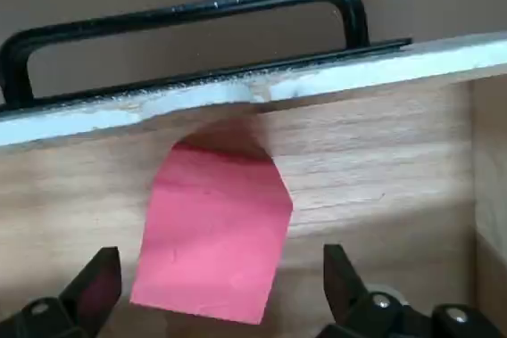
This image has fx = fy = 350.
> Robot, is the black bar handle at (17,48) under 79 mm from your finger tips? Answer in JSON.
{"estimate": false}
